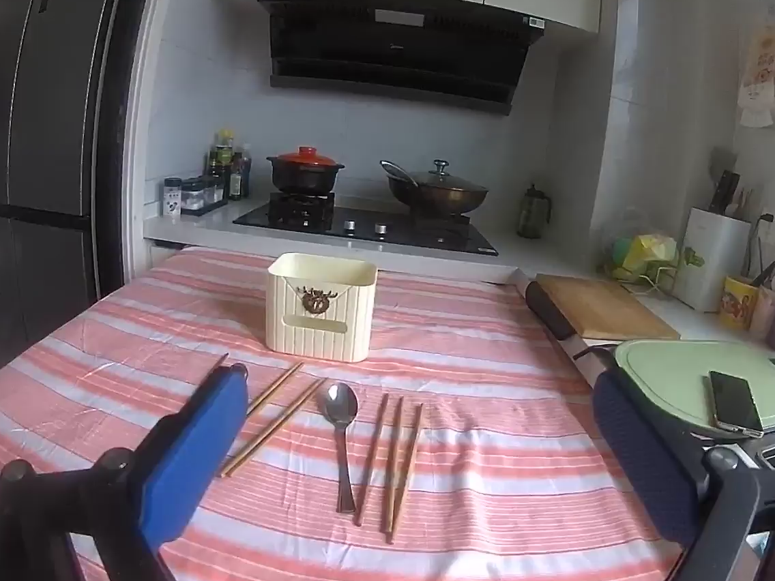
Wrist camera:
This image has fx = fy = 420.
Is the wooden board at (x=602, y=309)'s pixel x-coordinate greater than half the image width? -> yes
For a person standing where the camera is and facing the same way, which hand, left or right, is farther from the phone? -> left
